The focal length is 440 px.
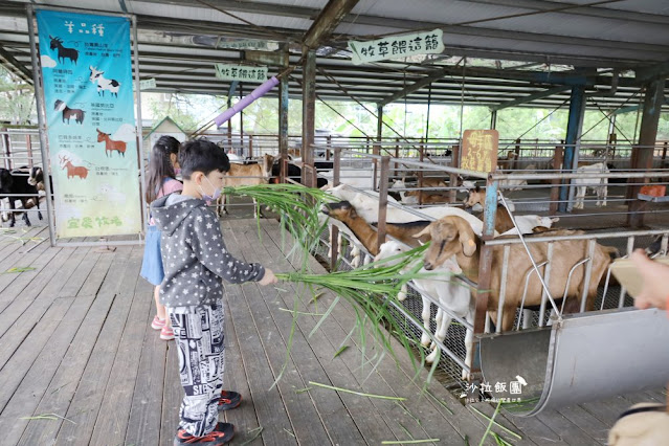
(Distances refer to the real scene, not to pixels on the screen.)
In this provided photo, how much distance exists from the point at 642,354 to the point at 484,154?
1.27 meters

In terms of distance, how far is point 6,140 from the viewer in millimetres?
7254

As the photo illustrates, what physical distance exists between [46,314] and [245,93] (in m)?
10.9

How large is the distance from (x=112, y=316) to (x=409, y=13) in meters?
4.46

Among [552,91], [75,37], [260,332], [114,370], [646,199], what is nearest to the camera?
[114,370]

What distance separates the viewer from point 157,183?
8.78ft

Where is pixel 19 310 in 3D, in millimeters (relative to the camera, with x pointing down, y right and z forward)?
(684, -2465, 3455)

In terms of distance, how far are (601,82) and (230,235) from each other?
758 centimetres

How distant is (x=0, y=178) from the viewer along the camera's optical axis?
6.26 metres

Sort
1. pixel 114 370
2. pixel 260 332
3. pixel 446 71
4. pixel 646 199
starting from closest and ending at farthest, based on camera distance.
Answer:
pixel 114 370
pixel 260 332
pixel 646 199
pixel 446 71

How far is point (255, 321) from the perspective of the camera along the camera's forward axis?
3.32 meters

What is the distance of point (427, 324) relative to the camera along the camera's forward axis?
330 cm

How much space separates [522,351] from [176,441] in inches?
66.9

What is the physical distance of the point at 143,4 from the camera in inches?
192

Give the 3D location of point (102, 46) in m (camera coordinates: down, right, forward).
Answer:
(-1.87, -2.46, 4.67)

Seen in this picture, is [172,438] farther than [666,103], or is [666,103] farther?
[666,103]

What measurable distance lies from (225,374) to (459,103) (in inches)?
582

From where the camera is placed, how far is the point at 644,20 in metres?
5.21

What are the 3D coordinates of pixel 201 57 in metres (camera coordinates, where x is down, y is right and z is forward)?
(-3.01, -2.41, 8.02)

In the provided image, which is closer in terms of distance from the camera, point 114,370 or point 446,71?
point 114,370

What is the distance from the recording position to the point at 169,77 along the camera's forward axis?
10.7 metres

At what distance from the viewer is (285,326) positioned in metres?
3.26
